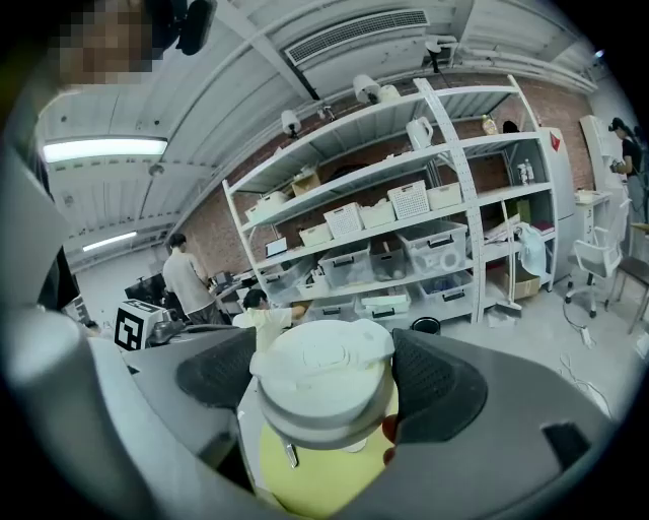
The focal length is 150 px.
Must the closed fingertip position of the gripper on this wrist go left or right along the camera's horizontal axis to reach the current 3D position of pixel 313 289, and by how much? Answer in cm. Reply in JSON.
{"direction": "left", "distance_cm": 8.4}

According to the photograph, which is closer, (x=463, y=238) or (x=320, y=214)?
(x=463, y=238)

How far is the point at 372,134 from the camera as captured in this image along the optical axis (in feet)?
3.97

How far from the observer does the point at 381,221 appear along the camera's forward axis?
1057 mm

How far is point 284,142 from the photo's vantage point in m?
1.69

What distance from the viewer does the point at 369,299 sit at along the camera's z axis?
116.6 cm

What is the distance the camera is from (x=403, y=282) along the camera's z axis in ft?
3.56

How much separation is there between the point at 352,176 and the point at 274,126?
143.7 cm

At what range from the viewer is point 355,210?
1.07 m

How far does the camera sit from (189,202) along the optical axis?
266.2 centimetres

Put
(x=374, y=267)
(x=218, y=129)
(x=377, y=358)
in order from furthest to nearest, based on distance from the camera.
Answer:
(x=218, y=129) > (x=374, y=267) > (x=377, y=358)

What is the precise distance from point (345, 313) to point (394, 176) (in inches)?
56.66

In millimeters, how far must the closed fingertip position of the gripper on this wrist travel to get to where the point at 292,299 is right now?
1457

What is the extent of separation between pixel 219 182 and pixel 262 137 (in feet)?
3.95

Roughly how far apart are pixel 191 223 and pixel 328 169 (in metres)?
3.38

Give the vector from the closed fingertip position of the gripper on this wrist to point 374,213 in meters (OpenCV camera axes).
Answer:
(0.370, -0.360, 0.948)

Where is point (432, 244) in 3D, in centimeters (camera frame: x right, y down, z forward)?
(68.0, -7.6, 84.5)

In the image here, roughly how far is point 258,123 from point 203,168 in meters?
1.25

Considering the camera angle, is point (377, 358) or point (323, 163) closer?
point (377, 358)

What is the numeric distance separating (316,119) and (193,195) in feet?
9.63

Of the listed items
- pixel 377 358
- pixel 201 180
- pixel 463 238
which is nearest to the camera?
pixel 377 358

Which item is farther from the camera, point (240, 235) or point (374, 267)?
point (240, 235)

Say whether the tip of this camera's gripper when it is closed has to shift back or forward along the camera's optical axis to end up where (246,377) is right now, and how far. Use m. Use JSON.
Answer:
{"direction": "back", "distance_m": 0.039}

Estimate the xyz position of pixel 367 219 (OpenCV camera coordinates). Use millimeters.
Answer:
(318, -268, 1087)

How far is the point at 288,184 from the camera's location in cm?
176.6

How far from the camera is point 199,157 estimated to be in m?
1.79

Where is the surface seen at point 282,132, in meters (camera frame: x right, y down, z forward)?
(-0.551, -1.625, 1.651)
